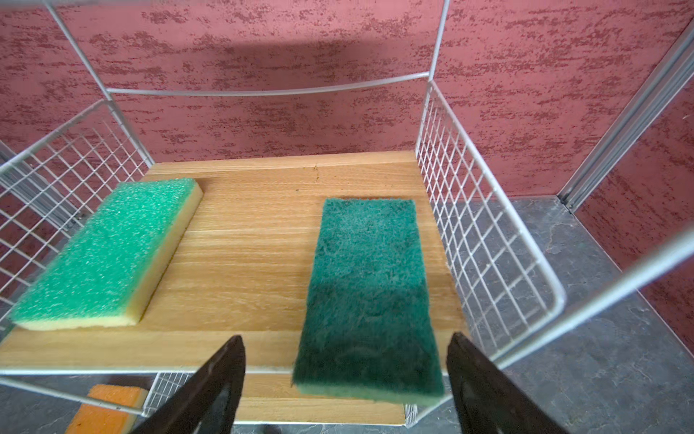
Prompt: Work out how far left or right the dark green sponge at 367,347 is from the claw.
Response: Roughly 0.5 inches right for the dark green sponge at 367,347.

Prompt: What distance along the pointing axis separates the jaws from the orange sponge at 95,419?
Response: It's 4.2 inches.

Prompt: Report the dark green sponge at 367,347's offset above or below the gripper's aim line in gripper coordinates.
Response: The gripper's vertical error to the dark green sponge at 367,347, expressed in its own frame, is 0.9 inches down.

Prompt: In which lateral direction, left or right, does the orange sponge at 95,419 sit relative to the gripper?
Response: I'd say left.

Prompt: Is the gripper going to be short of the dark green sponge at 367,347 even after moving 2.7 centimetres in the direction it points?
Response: Nope

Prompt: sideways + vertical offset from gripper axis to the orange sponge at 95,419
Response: To center the orange sponge at 95,419 on the tool axis, the gripper moves 12.3 inches left and 10.8 inches down.

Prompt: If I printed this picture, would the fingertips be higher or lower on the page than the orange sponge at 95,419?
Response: In the picture, the fingertips appear higher than the orange sponge at 95,419.

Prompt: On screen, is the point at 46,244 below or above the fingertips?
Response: The point at 46,244 appears above the fingertips in the picture.

